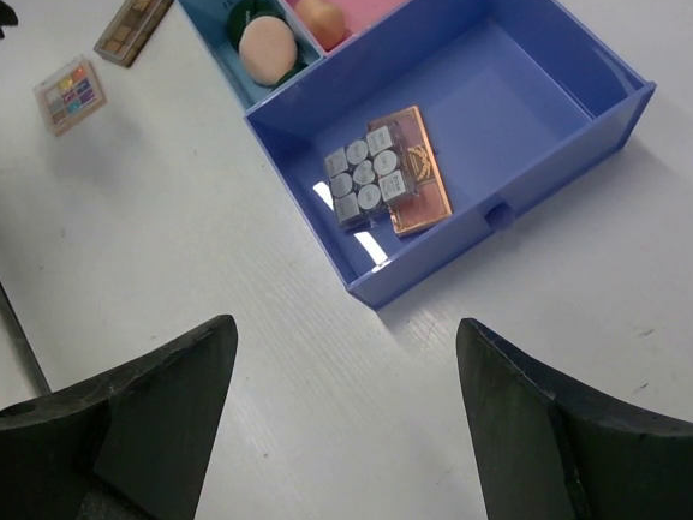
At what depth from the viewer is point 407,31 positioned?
1.215 feet

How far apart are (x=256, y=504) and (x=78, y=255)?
29.6 centimetres

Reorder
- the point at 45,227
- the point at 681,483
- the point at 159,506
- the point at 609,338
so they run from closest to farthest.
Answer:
the point at 681,483 → the point at 159,506 → the point at 609,338 → the point at 45,227

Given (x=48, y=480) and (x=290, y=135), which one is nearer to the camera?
(x=48, y=480)

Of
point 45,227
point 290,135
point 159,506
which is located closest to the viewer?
point 159,506

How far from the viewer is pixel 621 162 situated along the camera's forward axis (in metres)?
0.338

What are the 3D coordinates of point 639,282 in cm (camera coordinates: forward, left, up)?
(31.2, -20.0, -1.6)

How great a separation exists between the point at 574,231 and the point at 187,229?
1.072 ft

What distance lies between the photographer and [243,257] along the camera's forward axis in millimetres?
411

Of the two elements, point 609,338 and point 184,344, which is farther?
point 609,338

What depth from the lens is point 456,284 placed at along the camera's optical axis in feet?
1.146

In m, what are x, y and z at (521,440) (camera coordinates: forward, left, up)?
(0.087, -0.033, -0.034)

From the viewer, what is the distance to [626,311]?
31.0cm

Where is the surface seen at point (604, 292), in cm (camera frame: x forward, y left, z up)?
(31.7, -17.8, -2.2)

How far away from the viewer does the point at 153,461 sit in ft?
0.309

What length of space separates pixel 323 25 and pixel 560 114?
0.214 meters

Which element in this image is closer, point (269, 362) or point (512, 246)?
point (512, 246)

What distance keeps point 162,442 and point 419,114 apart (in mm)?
343

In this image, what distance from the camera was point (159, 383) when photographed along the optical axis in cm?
9.7

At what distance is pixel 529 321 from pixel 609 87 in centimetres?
16.7

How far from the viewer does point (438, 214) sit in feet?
1.173

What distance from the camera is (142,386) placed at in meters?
0.091

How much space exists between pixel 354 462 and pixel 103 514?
11.07 inches
